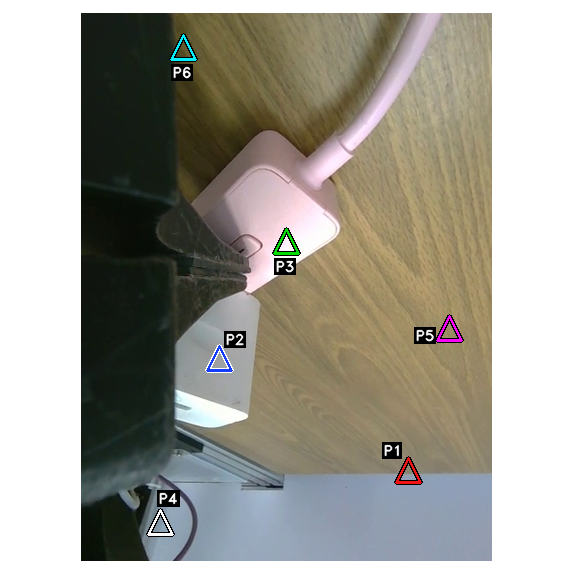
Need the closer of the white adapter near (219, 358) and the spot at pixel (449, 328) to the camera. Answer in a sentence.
Between the white adapter near (219, 358) and the spot at pixel (449, 328), the one that comes first in depth is the white adapter near (219, 358).

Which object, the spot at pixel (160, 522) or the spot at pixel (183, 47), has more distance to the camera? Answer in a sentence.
Between the spot at pixel (183, 47) and the spot at pixel (160, 522), the one that lies farther from the camera is the spot at pixel (160, 522).

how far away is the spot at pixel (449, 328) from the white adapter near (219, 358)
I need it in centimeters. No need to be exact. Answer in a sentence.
The spot at pixel (449, 328) lies at a distance from the white adapter near (219, 358) of about 16 centimetres.

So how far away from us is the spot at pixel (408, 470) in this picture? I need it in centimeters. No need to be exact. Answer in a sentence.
The spot at pixel (408, 470) appears at a camera distance of 50 centimetres.

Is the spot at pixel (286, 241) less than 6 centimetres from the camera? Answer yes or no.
no

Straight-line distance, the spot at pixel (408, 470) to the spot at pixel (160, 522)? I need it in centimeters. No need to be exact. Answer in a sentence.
The segment joining the spot at pixel (408, 470) and the spot at pixel (160, 522) has a length of 53 centimetres.

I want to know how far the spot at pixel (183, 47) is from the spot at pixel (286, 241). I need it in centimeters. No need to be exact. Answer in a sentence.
The vector from the spot at pixel (183, 47) to the spot at pixel (286, 241) has a length of 7 centimetres.

